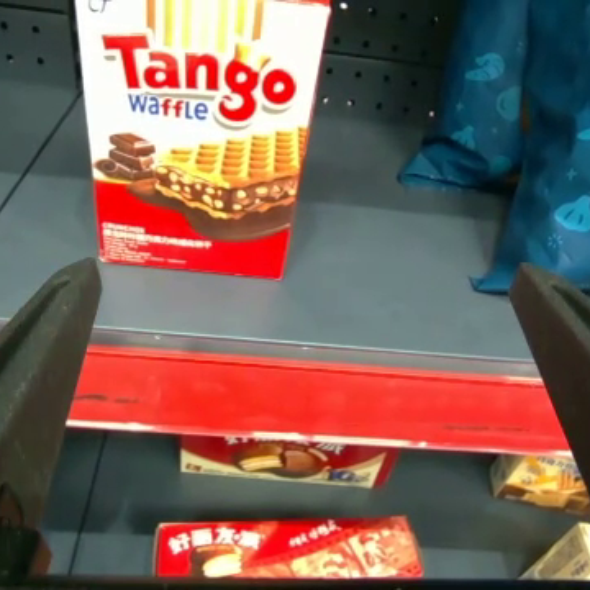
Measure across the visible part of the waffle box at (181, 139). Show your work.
Real size ~ 10.9 cm
Endpoints: (89, 139), (307, 139)
Size in pixels = 307 - 89 = 218 px
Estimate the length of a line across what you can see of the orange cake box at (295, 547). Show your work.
Real size ~ 26.1 cm
Endpoints: (156, 547), (417, 547)
Size in pixels = 417 - 156 = 261 px
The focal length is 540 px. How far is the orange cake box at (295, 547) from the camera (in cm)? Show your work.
Distance = focal length * real size / size in pixels = 540 * 26.1 / 261 = 54.0 cm
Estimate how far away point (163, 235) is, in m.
0.305
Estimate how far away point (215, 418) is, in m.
0.283
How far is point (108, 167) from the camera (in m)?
0.279
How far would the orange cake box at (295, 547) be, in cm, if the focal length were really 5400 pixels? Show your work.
Distance = focal length * real size / size in pixels = 5400 * 26.1 / 261 = 540.0 cm
